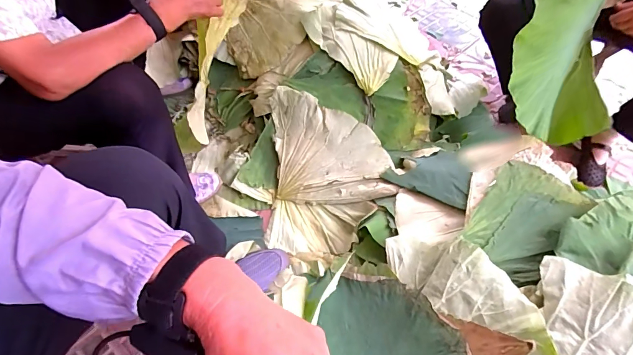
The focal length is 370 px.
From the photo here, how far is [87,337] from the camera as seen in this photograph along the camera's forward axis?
2.412 ft

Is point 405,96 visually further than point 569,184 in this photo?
Yes

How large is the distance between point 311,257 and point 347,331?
0.183m

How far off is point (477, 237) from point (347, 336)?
1.088ft

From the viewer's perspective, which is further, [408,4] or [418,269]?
[408,4]

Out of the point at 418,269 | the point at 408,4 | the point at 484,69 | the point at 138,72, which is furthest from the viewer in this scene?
the point at 408,4

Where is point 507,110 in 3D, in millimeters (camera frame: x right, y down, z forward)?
(677, -240, 1308)

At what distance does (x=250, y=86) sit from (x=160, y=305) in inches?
35.09

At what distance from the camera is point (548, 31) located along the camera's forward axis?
2.713ft

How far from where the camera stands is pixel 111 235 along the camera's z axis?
276 mm

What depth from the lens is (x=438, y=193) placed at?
0.862 m

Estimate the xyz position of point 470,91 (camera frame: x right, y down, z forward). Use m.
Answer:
(0.512, -0.287, 1.225)

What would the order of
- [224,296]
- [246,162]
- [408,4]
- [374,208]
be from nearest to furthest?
[224,296] < [374,208] < [246,162] < [408,4]

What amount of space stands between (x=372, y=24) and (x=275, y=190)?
57.1cm

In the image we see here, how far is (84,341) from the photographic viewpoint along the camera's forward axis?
2.408 ft

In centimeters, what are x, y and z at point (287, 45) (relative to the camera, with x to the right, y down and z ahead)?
(-8.6, -39.4, 109.6)

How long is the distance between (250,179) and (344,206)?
26.1cm

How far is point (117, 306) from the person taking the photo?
28.9 centimetres

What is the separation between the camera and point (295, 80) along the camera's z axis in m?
1.017

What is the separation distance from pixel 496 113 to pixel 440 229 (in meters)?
0.710

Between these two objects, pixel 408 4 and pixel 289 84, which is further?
pixel 408 4

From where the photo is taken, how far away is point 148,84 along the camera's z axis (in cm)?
62.2

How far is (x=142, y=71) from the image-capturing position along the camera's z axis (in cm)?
63.9
